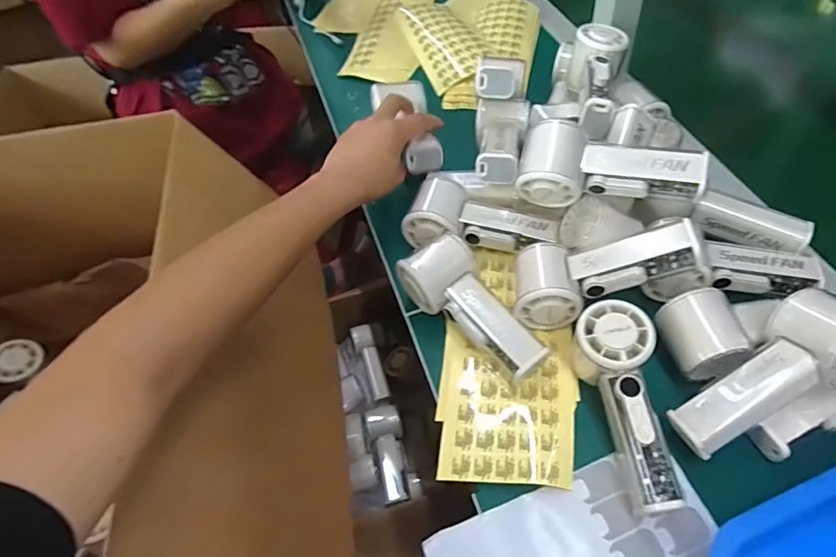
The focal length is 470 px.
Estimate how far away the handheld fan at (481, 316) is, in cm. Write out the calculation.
Endpoints: (421, 248), (523, 378)
Actual size ≈ 14.4 cm
Size in pixels = √((523 − 421)² + (378 − 248)²) = 165 px
Depth = focal length × actual size ÷ size in pixels = 470 × 14.4 ÷ 165 = 41.0 cm
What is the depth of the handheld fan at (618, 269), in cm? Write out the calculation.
Endpoints: (516, 291), (705, 259)
Actual size ≈ 16.6 cm
Size in pixels = √((705 − 516)² + (291 − 259)²) = 192 px
Depth = focal length × actual size ÷ size in pixels = 470 × 16.6 ÷ 192 = 40.6 cm
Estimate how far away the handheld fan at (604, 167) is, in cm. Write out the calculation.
Endpoints: (520, 155), (703, 192)
Actual size ≈ 16.4 cm
Size in pixels = √((703 − 520)² + (192 − 155)²) = 187 px
Depth = focal length × actual size ÷ size in pixels = 470 × 16.4 ÷ 187 = 41.2 cm
